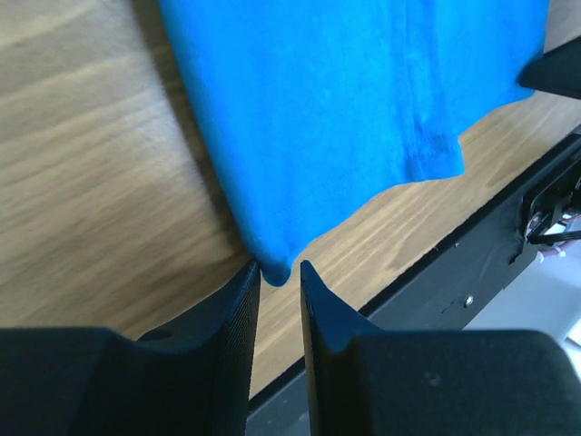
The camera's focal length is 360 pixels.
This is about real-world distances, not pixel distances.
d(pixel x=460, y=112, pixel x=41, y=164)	7.8 in
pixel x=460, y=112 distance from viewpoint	7.8 in
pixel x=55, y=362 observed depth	1.2 in
